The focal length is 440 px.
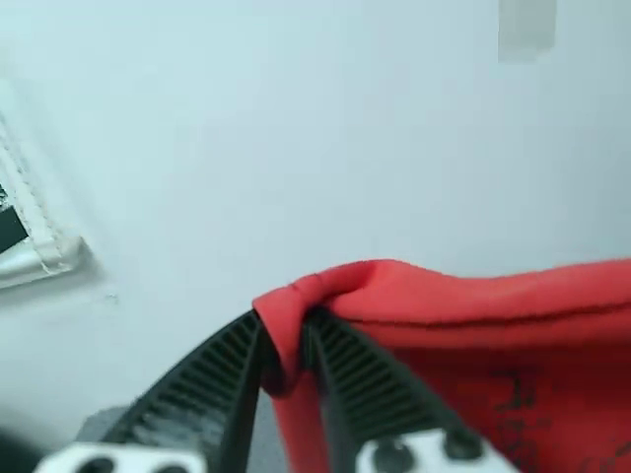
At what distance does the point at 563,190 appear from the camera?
52.5cm

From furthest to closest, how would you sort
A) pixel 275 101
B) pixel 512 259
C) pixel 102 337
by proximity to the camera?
pixel 102 337 → pixel 512 259 → pixel 275 101

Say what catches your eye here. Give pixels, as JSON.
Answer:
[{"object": "red shirt", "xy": [473, 325]}]

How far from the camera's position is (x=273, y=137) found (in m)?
0.51

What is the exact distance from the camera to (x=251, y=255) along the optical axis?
56.6 centimetres

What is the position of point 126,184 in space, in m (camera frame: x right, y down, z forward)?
(-0.226, -0.064, 0.539)

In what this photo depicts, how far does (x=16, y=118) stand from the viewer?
1.689 ft

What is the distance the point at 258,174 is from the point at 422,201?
19.9 cm

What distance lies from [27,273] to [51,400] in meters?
0.22

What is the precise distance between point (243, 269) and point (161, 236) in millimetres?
110

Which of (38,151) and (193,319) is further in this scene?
(193,319)

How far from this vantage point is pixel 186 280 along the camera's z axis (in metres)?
0.58

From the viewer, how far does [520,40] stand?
470mm

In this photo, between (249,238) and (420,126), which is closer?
(420,126)

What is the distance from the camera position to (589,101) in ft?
1.60

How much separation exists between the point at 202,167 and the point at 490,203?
346 mm

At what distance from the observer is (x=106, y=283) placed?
0.59 metres

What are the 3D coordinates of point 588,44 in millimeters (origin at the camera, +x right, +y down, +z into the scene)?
(288, -203, 467)
